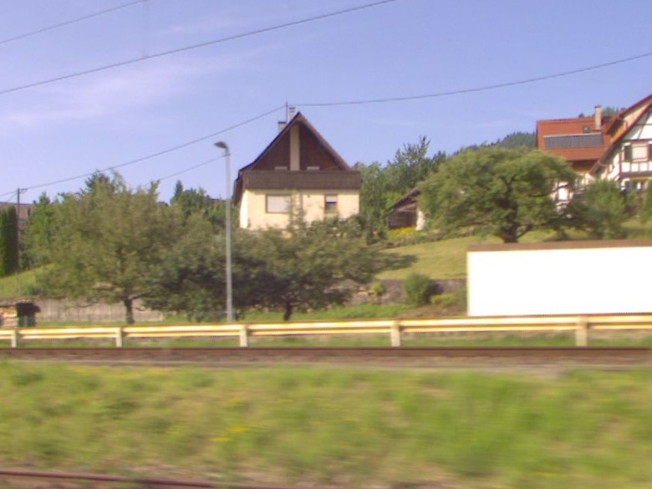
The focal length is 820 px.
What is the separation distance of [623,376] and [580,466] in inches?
86.8

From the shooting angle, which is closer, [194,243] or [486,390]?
[486,390]

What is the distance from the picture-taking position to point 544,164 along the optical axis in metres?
41.5

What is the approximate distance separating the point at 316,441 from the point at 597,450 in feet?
9.21

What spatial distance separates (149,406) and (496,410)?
4.37m

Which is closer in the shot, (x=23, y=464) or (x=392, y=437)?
(x=392, y=437)

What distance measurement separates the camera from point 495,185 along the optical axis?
136 ft

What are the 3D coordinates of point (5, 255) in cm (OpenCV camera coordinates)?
(-2770, 86, 6987)

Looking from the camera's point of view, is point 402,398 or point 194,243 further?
point 194,243

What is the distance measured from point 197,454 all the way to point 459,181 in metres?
33.5

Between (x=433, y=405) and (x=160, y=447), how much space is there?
10.3 feet

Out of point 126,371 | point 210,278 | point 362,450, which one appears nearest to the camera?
point 362,450

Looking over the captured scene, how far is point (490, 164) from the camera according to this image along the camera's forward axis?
4167 centimetres

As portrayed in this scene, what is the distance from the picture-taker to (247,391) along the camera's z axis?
1014 cm

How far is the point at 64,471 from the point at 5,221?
219 feet

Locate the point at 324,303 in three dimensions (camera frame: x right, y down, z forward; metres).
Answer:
(-0.08, 3.02, 43.89)

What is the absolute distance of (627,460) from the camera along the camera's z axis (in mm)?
7694

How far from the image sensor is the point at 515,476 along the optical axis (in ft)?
24.6

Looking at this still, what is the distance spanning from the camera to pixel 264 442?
8812 millimetres

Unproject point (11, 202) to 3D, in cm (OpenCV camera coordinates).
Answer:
(-2759, -351, 7142)

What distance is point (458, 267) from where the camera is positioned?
149ft

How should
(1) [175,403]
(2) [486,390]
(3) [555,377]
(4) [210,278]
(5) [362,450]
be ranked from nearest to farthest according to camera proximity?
(5) [362,450] → (2) [486,390] → (3) [555,377] → (1) [175,403] → (4) [210,278]

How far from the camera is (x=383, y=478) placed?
7.80m
